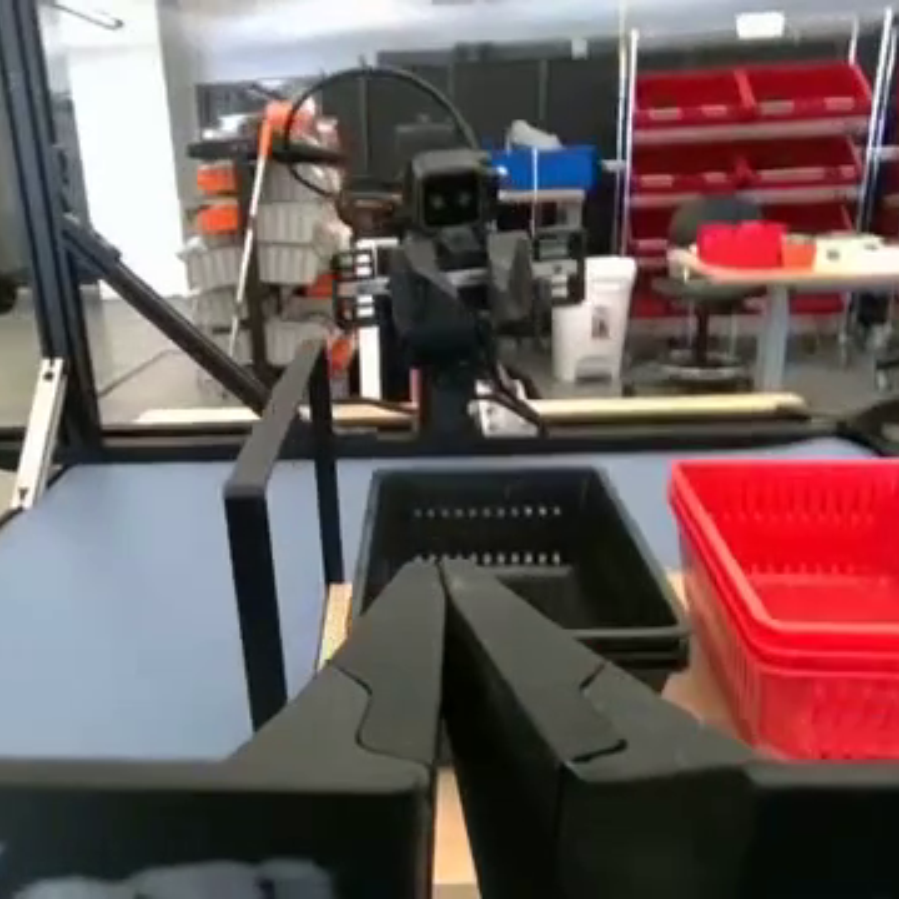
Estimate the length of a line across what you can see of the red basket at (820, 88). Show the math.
Actual span ≈ 55.6 cm
Opposite edges: (750, 91), (870, 91)
Span in the image = 870 - 750 = 120 px
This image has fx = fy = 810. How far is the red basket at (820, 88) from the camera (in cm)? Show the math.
Depth = focal length · actual span / span in the image = 810 · 55.6 / 120 = 375.3 cm
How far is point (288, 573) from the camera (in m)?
0.543
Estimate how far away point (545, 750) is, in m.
0.062
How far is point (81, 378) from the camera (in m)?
0.763
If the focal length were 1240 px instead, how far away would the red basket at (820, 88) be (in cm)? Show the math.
Depth = focal length · actual span / span in the image = 1240 · 55.6 / 120 = 574.5 cm
